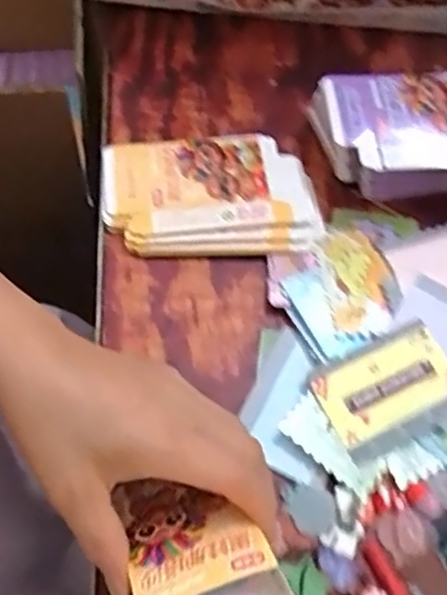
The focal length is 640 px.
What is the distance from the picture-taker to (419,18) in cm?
56.1

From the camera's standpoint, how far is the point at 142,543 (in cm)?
32.2

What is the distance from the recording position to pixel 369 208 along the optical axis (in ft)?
1.589

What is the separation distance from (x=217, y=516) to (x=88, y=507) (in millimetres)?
66

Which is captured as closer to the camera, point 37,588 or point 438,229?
point 37,588

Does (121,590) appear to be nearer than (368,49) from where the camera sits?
Yes

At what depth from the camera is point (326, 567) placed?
36.3 cm

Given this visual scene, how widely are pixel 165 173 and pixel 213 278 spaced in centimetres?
8.9

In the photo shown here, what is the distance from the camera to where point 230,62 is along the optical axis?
54.6cm

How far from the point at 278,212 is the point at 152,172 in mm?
98

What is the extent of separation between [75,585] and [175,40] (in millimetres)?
426

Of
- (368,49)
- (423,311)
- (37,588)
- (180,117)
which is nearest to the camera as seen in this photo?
(37,588)

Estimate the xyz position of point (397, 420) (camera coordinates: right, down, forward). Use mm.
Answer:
(106, 74, 404)

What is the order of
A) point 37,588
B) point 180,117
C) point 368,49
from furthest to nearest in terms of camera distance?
1. point 368,49
2. point 180,117
3. point 37,588

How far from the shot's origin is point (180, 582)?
0.974 feet

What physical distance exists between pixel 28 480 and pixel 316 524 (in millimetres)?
175

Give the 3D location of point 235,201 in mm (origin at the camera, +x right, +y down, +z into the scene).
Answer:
(8, -70, 463)

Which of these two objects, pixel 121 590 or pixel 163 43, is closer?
pixel 121 590

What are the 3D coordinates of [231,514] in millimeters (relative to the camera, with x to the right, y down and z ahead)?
(4, 107, 329)

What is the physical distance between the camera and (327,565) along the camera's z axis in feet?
1.191

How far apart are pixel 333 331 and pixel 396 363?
0.044 meters

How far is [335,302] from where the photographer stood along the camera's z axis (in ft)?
1.444

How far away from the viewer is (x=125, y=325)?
1.412 feet
